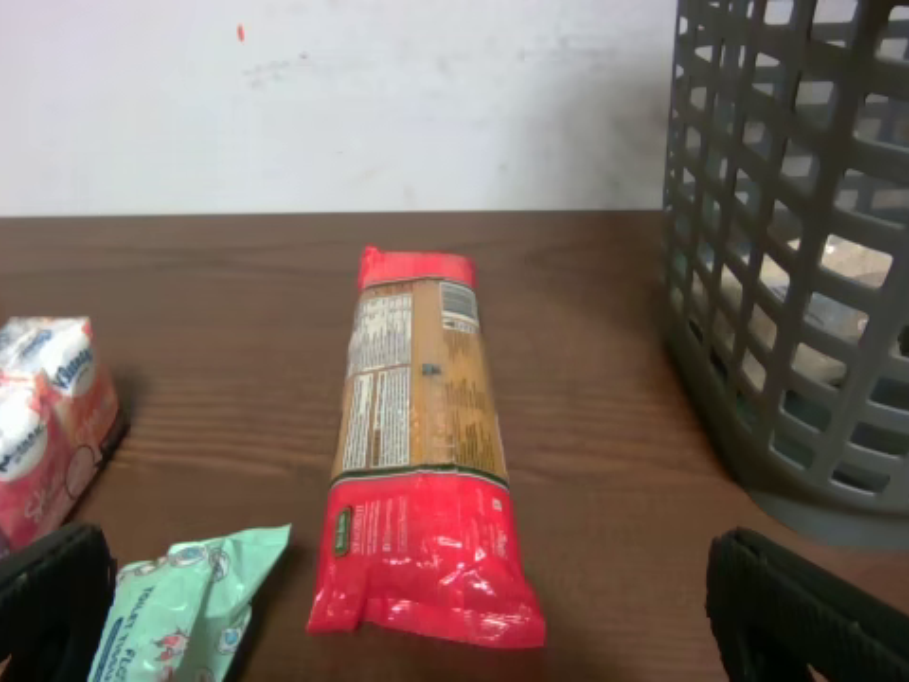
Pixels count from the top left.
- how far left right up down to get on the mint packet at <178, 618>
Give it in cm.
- 7.8 cm to the left and 10.6 cm down
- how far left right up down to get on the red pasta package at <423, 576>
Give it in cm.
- 0.7 cm to the right and 11.9 cm down
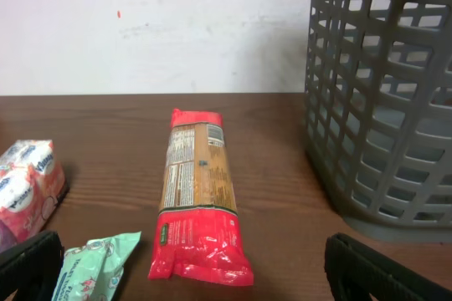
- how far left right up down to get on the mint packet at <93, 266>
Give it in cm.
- 7.9 cm to the left and 10.5 cm down
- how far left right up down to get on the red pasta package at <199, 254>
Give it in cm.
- 0.7 cm to the right and 11.9 cm down
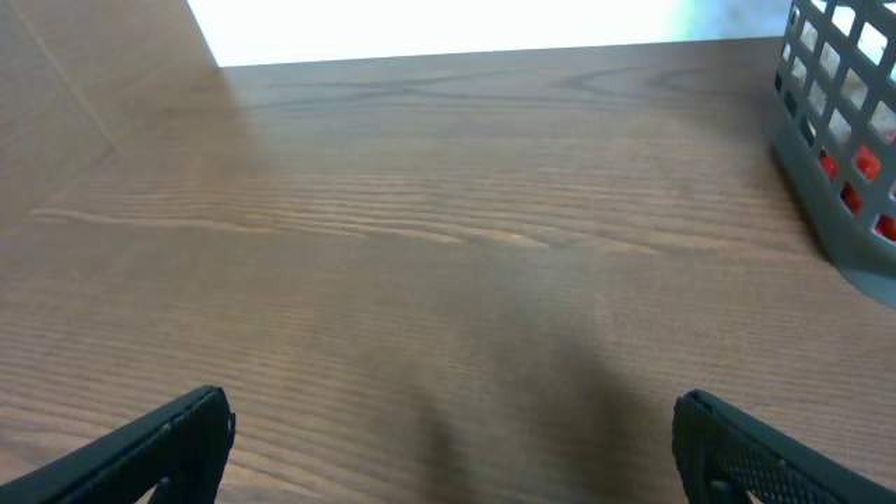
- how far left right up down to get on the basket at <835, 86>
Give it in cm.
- 21.5 cm to the right and 4.5 cm up
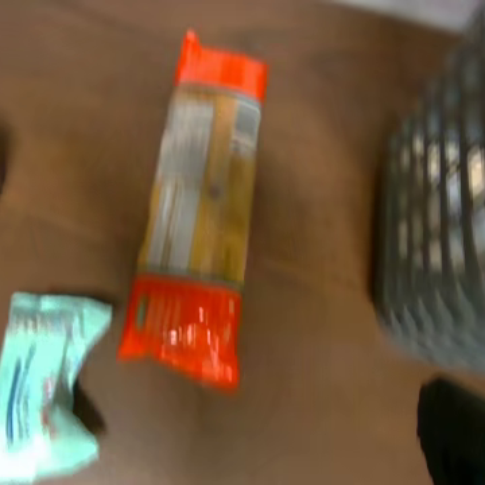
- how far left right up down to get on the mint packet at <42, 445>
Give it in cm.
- 10.0 cm to the left and 15.7 cm down
